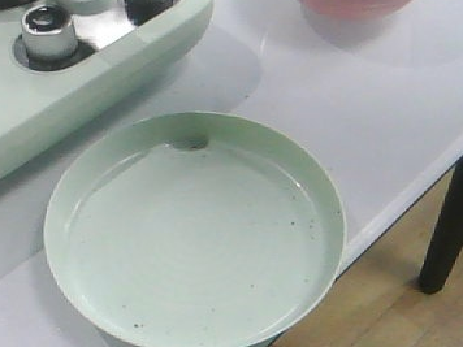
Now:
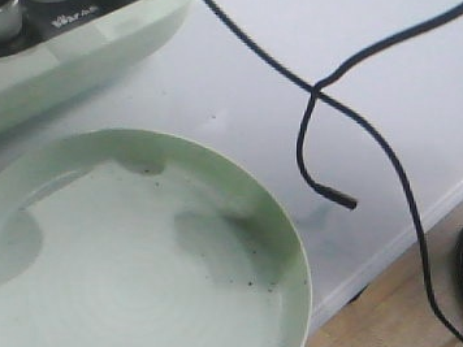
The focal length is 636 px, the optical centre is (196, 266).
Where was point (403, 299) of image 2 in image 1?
out of view
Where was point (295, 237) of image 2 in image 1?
[326, 177]
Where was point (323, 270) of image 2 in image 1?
[358, 206]
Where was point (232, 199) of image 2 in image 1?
[269, 158]
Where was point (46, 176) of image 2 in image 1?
[111, 161]
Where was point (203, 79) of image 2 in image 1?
[235, 70]
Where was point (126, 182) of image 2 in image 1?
[178, 158]
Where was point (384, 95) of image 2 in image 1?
[400, 55]
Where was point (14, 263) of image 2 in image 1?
[94, 231]
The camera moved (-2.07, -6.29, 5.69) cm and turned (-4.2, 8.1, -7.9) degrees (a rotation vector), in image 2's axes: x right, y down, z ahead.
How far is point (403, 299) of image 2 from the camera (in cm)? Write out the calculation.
Same point in image 1: out of view, so can't triangulate
Depth by eye ≈ 130.3 cm
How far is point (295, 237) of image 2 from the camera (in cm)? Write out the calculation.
Same point in image 1: (326, 177)
Lens distortion: small
With the camera's turn undone = (326, 177) rotated by (4.2, -8.1, 7.9) degrees = (250, 144)
Shift in y = 144 - 237 = -93 px
Pixels from centre = 144 - 266 = -122 px
Depth = (focal length · move down - pixels from centre · move ahead) / shift = (636 · (-6.29) - (-122) · 5.69) / (-93) = (-4000.44 - (-694.18)) / (-93) = -3306.26 / (-93) = 35.6 cm
